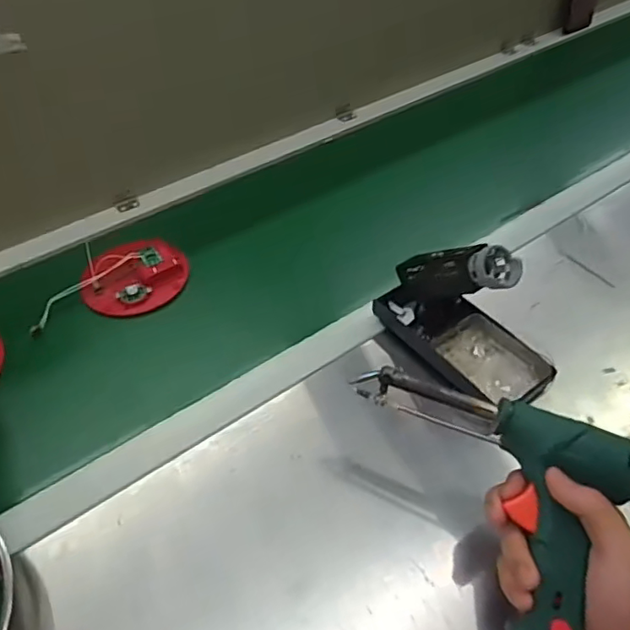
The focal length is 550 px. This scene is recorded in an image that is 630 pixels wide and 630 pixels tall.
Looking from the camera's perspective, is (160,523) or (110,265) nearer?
(160,523)

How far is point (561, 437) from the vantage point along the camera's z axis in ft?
1.236

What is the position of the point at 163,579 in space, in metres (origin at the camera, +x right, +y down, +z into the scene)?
(-0.111, 0.193, 0.402)

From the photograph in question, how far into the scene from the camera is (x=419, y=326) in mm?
558

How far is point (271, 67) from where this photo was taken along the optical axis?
43.31 inches

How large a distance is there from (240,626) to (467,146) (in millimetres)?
796

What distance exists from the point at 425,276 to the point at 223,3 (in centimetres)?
82.1

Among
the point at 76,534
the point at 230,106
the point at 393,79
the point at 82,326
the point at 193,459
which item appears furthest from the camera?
the point at 230,106

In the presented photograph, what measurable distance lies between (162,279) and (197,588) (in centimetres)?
33.3

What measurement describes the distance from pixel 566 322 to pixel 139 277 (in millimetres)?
457

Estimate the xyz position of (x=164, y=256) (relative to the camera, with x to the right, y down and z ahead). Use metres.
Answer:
(-0.179, -0.070, 0.637)

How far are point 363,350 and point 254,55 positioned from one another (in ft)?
2.636

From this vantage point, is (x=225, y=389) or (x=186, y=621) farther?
(x=225, y=389)

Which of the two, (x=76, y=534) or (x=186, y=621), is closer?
(x=186, y=621)

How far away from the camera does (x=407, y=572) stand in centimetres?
41.3

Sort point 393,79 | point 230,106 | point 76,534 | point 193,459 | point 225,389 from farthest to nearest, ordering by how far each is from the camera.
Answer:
point 230,106 > point 393,79 > point 225,389 > point 193,459 > point 76,534

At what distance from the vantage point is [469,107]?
901mm

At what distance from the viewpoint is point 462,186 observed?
37.59 inches

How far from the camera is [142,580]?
401 millimetres

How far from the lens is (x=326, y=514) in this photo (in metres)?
0.437

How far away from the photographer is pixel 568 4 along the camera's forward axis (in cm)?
113.4

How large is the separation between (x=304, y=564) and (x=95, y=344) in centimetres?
32.4

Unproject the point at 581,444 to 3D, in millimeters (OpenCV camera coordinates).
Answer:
(173, 84, 372)
